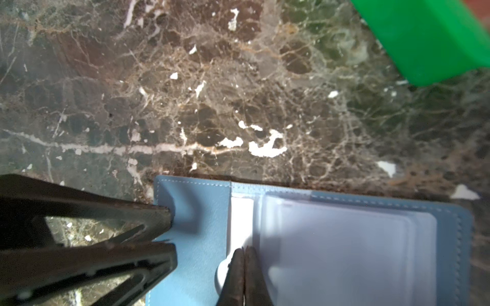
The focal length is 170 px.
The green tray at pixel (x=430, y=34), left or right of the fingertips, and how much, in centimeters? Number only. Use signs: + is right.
+5.7

